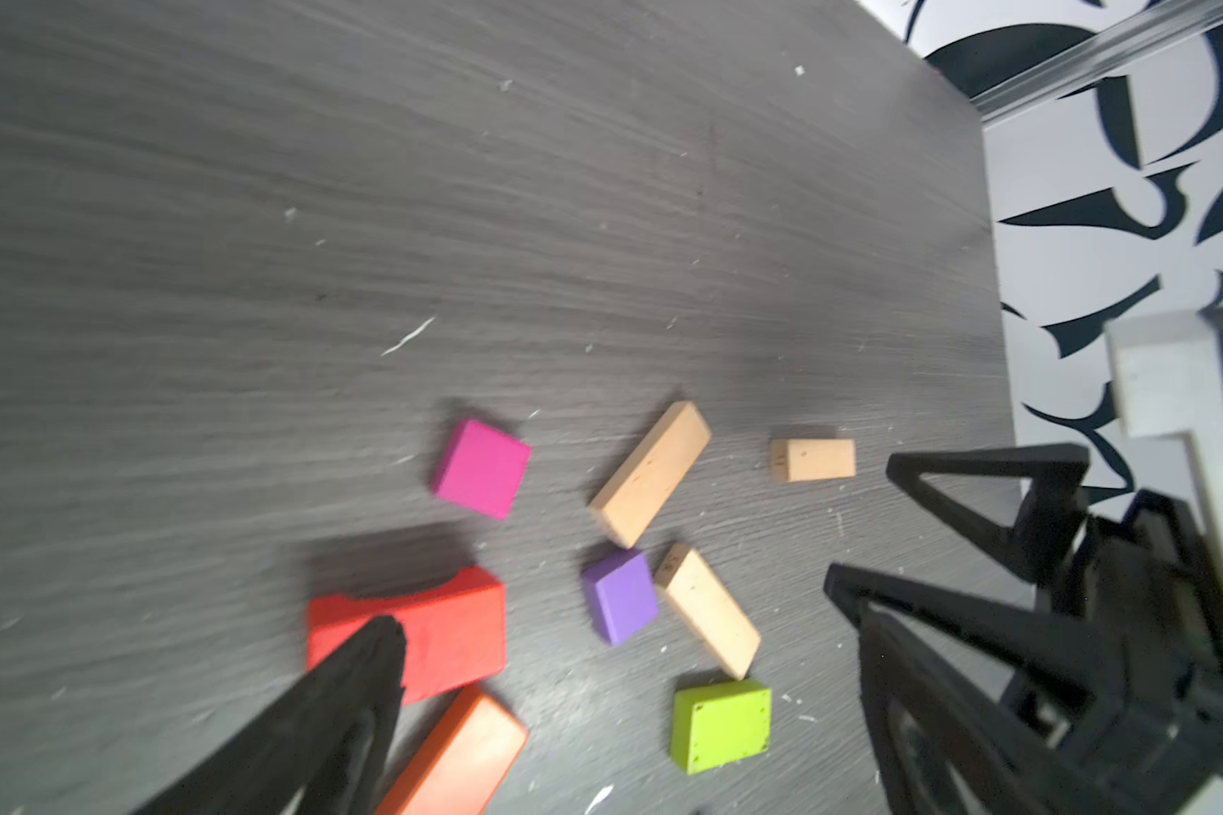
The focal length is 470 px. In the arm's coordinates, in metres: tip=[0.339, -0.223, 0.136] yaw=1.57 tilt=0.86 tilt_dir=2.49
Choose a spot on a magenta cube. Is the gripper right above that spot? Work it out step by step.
Magenta cube: at (479, 473)
Spot straight below the gripper: (450, 554)
Offset right in the picture ~ 0.005 m
Offset up in the picture ~ 0.030 m
Picture right, in the arm's axes = (cos(yaw), sin(yaw)) = (cos(1.57), sin(1.57)) = (0.001, 1.000)
Picture up, in the arm's axes = (-sin(yaw), cos(yaw)) = (-1.000, 0.001)
Move = offset right * picture right + offset up * picture up = 0.005 * (0.001, 1.000) + 0.030 * (-1.000, 0.001) = (-0.030, 0.005) m
Goal = tip + move = (0.339, -0.223) + (-0.030, 0.005) = (0.309, -0.218) m
Length of the move = sqrt((-0.030)**2 + 0.005**2) = 0.030 m
Lined up (within 0.02 m)? 0.030 >= 0.02, so no
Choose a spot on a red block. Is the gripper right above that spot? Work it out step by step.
Red block: at (451, 619)
Spot straight below the gripper: (450, 554)
Offset right in the picture ~ -0.006 m
Offset up in the picture ~ -0.016 m
Picture right, in the arm's axes = (cos(yaw), sin(yaw)) = (cos(1.57), sin(1.57)) = (0.001, 1.000)
Picture up, in the arm's axes = (-sin(yaw), cos(yaw)) = (-1.000, 0.001)
Move = offset right * picture right + offset up * picture up = -0.006 * (0.001, 1.000) + (-0.016) * (-1.000, 0.001) = (0.016, -0.006) m
Goal = tip + move = (0.339, -0.223) + (0.016, -0.006) = (0.355, -0.229) m
Length of the move = sqrt(0.016**2 + (-0.006)**2) = 0.017 m
Lined up (within 0.02 m)? 0.017 < 0.02, so yes
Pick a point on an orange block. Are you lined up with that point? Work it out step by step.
Orange block: at (451, 778)
Spot straight below the gripper: (450, 554)
Offset right in the picture ~ 0.001 m
Offset up in the picture ~ -0.071 m
Picture right, in the arm's axes = (cos(yaw), sin(yaw)) = (cos(1.57), sin(1.57)) = (0.001, 1.000)
Picture up, in the arm's axes = (-sin(yaw), cos(yaw)) = (-1.000, 0.001)
Move = offset right * picture right + offset up * picture up = 0.001 * (0.001, 1.000) + (-0.071) * (-1.000, 0.001) = (0.071, 0.001) m
Goal = tip + move = (0.339, -0.223) + (0.071, 0.001) = (0.410, -0.222) m
Length of the move = sqrt(0.071**2 + 0.001**2) = 0.071 m
Lined up (within 0.02 m)? 0.071 >= 0.02, so no
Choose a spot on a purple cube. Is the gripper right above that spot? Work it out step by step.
Purple cube: at (620, 596)
Spot straight below the gripper: (450, 554)
Offset right in the picture ~ 0.074 m
Offset up in the picture ~ -0.023 m
Picture right, in the arm's axes = (cos(yaw), sin(yaw)) = (cos(1.57), sin(1.57)) = (0.001, 1.000)
Picture up, in the arm's axes = (-sin(yaw), cos(yaw)) = (-1.000, 0.001)
Move = offset right * picture right + offset up * picture up = 0.074 * (0.001, 1.000) + (-0.023) * (-1.000, 0.001) = (0.023, 0.074) m
Goal = tip + move = (0.339, -0.223) + (0.023, 0.074) = (0.362, -0.149) m
Length of the move = sqrt(0.023**2 + 0.074**2) = 0.077 m
Lined up (within 0.02 m)? 0.077 >= 0.02, so no
